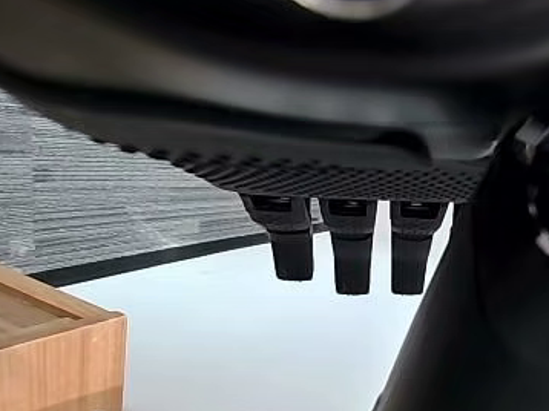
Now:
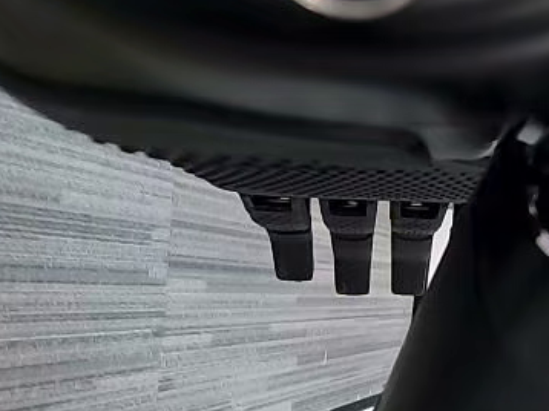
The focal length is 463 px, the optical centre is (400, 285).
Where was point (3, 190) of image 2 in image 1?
out of view
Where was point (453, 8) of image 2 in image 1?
on the gripper
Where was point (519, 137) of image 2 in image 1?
on the gripper
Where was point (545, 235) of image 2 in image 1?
on the gripper
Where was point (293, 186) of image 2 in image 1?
on the gripper
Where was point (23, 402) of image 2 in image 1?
out of view
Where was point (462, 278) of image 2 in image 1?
on the gripper
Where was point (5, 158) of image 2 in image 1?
out of view
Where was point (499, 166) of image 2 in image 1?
on the gripper
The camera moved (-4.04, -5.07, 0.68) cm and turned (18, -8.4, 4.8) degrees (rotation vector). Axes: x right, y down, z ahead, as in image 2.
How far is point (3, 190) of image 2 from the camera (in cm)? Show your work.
Same point in image 1: out of view, so can't triangulate
Depth ~ 59.1 cm
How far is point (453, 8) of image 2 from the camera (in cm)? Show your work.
Same point in image 1: it moves with the camera, so can't triangulate
Depth ~ 4.5 cm
